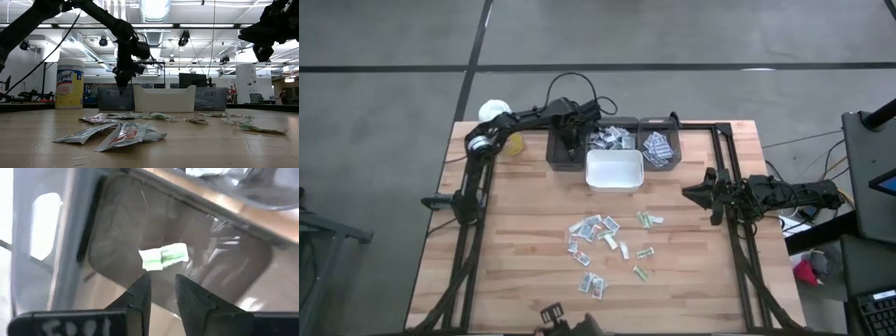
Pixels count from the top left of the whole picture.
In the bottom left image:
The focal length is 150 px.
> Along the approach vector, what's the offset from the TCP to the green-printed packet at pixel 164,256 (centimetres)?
about 4.6 cm
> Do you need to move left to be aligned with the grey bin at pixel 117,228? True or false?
true
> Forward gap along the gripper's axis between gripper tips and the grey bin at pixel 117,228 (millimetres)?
about 69 mm
